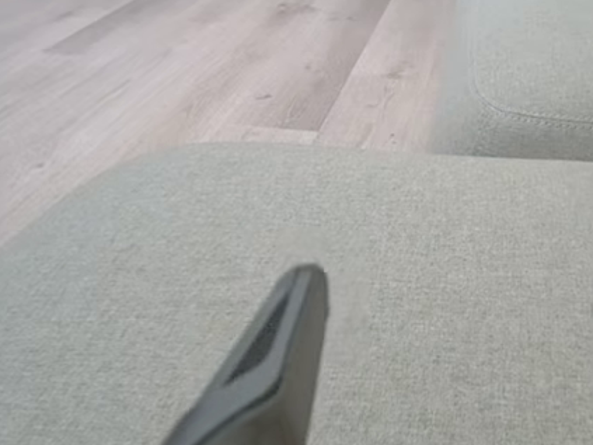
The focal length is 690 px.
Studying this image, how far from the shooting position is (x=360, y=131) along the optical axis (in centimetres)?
132.0

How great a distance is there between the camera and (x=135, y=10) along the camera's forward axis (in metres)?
2.052

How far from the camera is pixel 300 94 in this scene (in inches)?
58.84

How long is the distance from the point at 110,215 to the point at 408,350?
0.674 feet

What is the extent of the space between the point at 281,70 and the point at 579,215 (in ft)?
4.333

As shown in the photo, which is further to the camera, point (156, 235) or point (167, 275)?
point (156, 235)

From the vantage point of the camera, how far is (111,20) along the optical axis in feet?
6.507

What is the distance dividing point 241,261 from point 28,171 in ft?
3.294

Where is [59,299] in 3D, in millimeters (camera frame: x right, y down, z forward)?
(-105, 35, 345)

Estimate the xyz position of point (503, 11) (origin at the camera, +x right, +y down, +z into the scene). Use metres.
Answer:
(0.243, -0.252, 0.785)

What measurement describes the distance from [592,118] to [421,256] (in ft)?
1.055

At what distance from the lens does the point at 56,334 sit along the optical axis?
1.057 ft

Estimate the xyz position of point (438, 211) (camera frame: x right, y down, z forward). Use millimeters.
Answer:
(78, -6, 374)

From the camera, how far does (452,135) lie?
0.652 meters

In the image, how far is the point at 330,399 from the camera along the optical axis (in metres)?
0.261

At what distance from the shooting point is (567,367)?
0.256 metres

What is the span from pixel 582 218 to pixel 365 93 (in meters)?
1.162

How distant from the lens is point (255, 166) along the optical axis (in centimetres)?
45.1

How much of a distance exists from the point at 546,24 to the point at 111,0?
1.703 m
